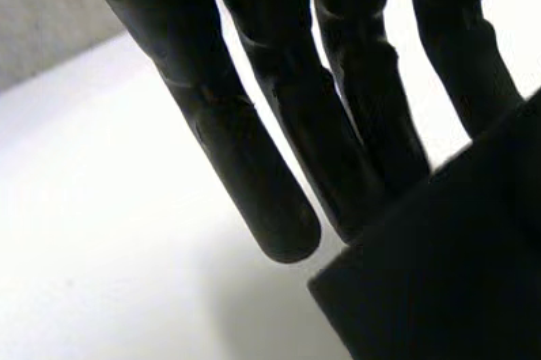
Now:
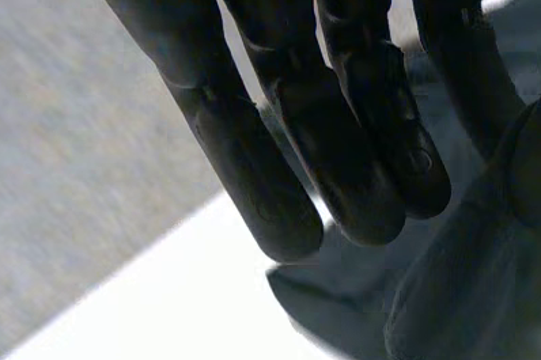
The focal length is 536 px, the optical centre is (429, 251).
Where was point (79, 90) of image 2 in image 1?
out of view
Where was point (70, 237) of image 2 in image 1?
out of view
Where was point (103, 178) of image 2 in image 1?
out of view
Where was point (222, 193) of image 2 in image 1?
[64, 64]
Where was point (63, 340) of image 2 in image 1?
out of view
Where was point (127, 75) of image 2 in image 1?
out of view
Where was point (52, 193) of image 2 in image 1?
out of view
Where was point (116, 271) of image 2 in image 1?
out of view
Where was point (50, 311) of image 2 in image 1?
out of view
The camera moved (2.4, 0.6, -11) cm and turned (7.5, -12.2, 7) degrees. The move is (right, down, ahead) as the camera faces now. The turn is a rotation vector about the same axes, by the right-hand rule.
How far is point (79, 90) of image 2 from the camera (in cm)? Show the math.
In image 1: out of view, so can't triangulate
Depth by eye ≈ 57.8 cm
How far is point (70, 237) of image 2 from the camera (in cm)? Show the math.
In image 1: out of view, so can't triangulate
Depth by eye ≈ 61.1 cm
